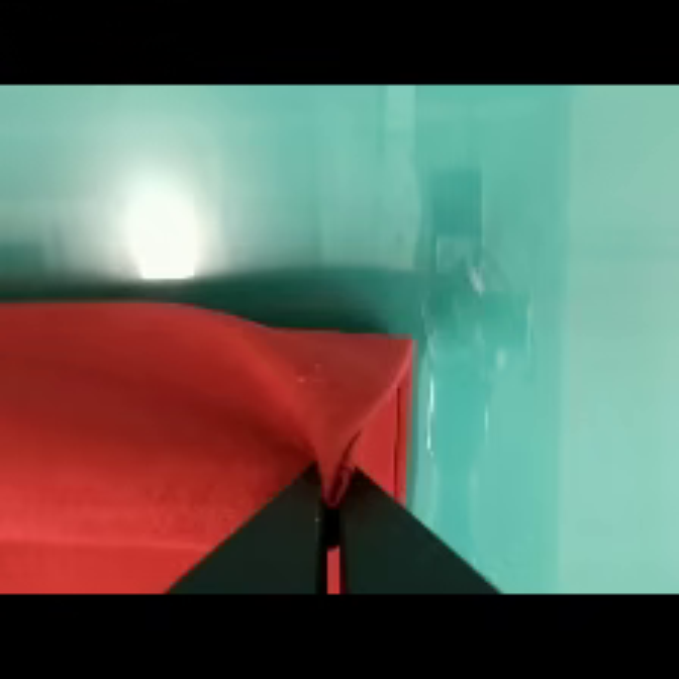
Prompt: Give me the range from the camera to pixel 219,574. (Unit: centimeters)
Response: 10.8 cm

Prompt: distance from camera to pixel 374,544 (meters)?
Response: 0.123 m

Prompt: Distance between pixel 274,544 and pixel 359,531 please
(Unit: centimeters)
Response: 1.9 cm

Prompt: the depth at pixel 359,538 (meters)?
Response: 0.127 m

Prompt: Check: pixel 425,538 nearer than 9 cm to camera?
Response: Nope

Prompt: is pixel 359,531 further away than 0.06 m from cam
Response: Yep

